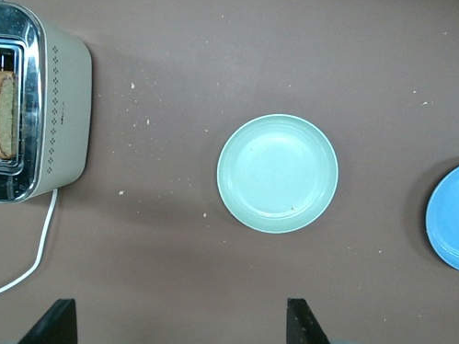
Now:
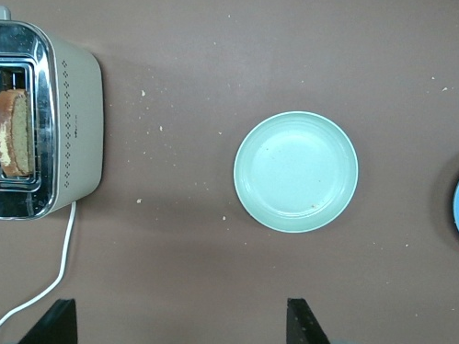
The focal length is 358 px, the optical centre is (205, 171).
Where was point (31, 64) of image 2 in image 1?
[21, 47]
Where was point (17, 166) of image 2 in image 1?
[0, 147]
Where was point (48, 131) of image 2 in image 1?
[34, 115]
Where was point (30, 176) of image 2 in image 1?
[13, 159]
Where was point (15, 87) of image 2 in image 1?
[3, 69]
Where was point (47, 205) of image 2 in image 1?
[28, 190]
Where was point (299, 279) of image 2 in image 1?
[274, 279]
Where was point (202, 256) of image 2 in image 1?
[181, 251]
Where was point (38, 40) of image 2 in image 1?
[29, 24]
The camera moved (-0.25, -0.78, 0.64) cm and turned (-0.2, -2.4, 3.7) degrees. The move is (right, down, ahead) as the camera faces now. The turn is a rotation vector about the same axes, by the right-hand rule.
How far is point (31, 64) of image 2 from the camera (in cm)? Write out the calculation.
Match in image 1: (21, 47)
Lens distortion: small
With the camera's turn undone = (21, 47) rotated by (0.2, 2.4, -3.7) degrees = (32, 60)
Shift in y = 60 - 64 = -4 px, too small to triangulate
Estimated depth: about 42.5 cm
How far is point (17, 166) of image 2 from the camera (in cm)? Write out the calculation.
Match in image 1: (0, 147)
Lens distortion: small
With the camera's turn undone = (0, 147) rotated by (0.2, 2.4, -3.7) degrees = (18, 159)
Shift in y = 159 - 166 = -7 px, too small to triangulate
Estimated depth: about 41.3 cm
